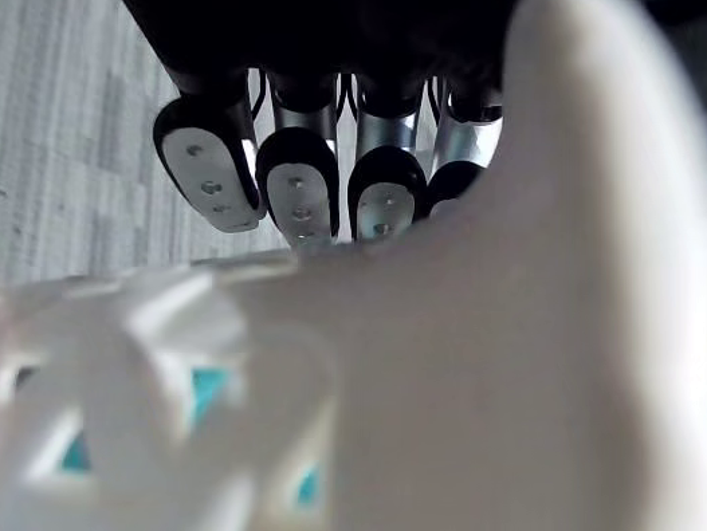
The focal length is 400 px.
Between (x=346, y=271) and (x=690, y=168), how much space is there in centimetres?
5.1

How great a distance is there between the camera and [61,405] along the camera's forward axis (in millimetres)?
74

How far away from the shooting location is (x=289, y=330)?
0.227ft

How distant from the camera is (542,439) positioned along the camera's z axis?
4.9 cm

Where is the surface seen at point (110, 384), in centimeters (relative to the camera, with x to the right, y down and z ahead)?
(-4.0, 2.0, 7.2)

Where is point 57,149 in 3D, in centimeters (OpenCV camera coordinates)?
(-40.1, -15.9, 59.5)

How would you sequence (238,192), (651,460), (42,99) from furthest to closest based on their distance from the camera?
(42,99)
(238,192)
(651,460)

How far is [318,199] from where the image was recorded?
0.10 metres

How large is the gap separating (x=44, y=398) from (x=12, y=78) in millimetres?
664

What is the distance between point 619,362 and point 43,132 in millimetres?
719

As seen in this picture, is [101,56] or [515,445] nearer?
[515,445]

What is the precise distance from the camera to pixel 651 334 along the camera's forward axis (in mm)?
46

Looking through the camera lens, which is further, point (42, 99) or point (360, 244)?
point (42, 99)

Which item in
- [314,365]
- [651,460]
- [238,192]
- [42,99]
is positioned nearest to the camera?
[651,460]

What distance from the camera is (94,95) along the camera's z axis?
642mm

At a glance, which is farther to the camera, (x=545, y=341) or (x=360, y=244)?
(x=360, y=244)

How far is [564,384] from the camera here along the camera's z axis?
49mm

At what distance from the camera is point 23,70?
56.6 centimetres

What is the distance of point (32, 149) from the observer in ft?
1.87

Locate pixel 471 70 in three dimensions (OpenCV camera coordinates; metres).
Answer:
(0.016, -0.026, 0.052)

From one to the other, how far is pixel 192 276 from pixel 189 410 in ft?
0.10

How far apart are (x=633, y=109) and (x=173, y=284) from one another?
8.1 cm

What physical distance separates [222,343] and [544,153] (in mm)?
59
